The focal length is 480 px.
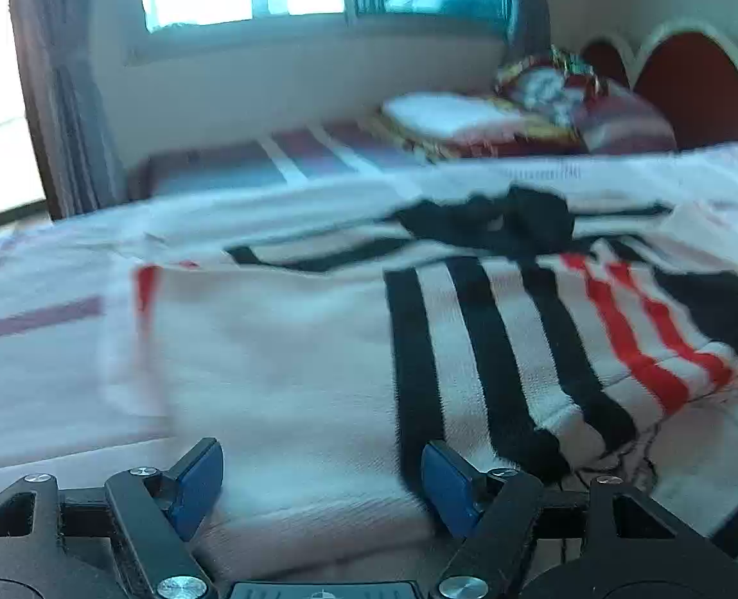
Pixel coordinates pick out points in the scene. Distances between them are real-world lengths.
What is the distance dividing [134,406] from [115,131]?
1677mm

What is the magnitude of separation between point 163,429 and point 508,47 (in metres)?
2.30

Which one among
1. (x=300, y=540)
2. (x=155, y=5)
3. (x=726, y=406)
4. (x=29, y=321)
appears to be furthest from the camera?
(x=155, y=5)

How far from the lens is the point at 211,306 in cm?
24.5

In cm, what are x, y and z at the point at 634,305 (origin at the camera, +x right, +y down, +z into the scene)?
(15.9, 0.1, 25.8)

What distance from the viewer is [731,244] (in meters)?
0.35

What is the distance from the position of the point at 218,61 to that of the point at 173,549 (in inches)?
72.61

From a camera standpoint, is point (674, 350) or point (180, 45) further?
point (180, 45)

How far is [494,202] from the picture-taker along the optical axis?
38.0cm

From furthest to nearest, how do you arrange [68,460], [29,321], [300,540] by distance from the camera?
[29,321] → [68,460] → [300,540]

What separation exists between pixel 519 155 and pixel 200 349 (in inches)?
53.75

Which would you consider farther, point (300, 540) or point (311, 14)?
point (311, 14)

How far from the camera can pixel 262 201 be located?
379 mm

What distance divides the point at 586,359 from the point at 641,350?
4.1 cm

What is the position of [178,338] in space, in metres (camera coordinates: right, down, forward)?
(-0.092, 0.018, 0.222)

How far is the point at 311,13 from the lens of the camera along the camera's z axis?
1645mm

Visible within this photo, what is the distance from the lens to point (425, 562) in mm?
137

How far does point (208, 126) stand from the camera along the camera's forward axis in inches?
65.27

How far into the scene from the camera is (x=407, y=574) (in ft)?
0.44

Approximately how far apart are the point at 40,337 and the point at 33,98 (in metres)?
1.61

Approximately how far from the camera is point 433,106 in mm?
1506

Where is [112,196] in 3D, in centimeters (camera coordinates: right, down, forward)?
(-88.6, -37.6, 149.7)

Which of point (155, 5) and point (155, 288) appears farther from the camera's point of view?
point (155, 5)
